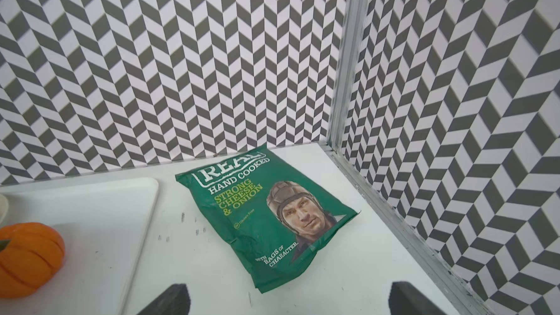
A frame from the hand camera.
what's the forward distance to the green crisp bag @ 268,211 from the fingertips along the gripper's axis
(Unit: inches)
7.5

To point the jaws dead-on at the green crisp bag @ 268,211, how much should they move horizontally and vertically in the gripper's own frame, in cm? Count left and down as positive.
(1.4, 10.3)

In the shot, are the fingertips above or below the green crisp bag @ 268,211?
below

